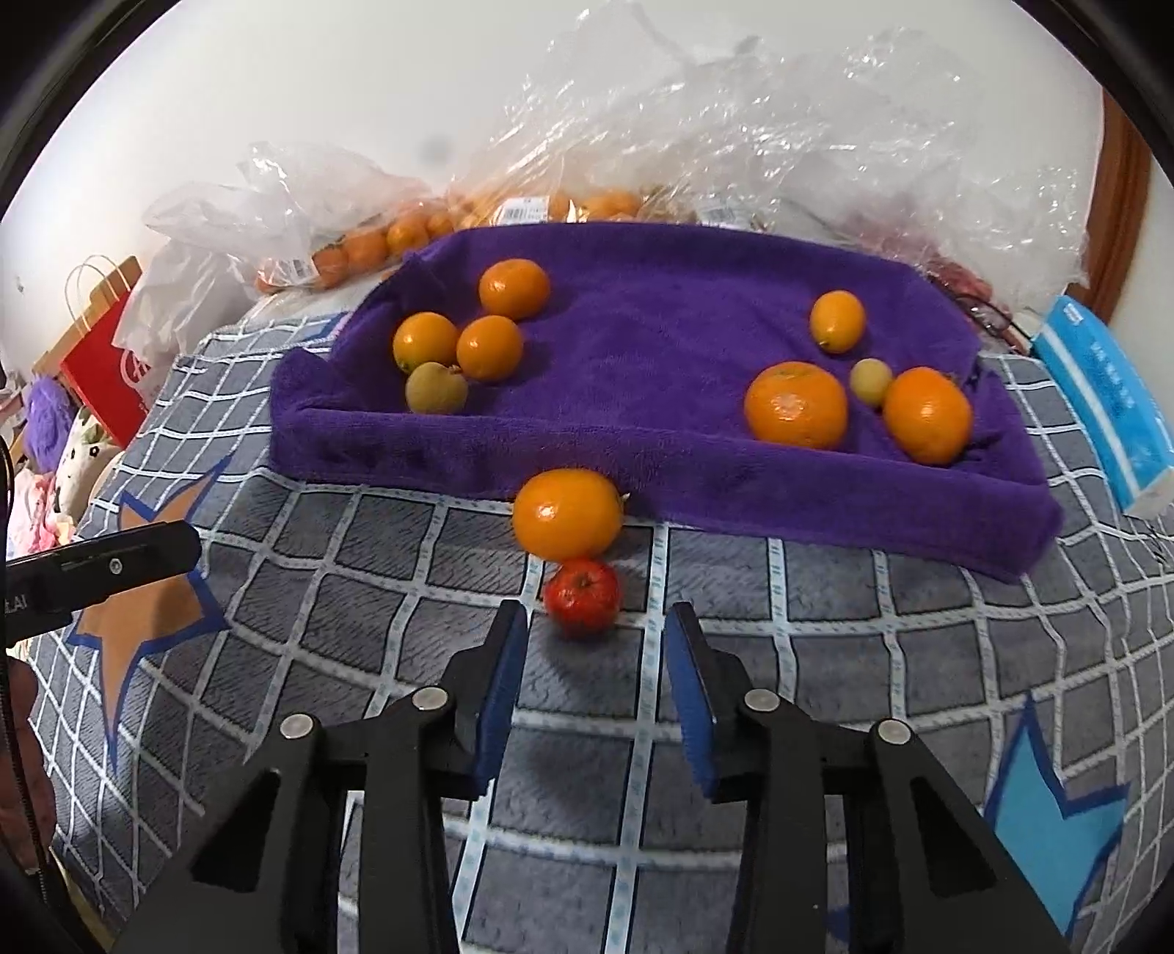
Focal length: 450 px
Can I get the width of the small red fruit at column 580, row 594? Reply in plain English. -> The real-world width of the small red fruit at column 580, row 594 is close to 22 mm.
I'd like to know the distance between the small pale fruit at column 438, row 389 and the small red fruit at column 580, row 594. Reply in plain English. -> Going straight from the small pale fruit at column 438, row 389 to the small red fruit at column 580, row 594 covers 112 mm.
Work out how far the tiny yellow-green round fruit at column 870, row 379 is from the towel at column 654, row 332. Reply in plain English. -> The distance separating the tiny yellow-green round fruit at column 870, row 379 and the towel at column 654, row 332 is roughly 115 mm.
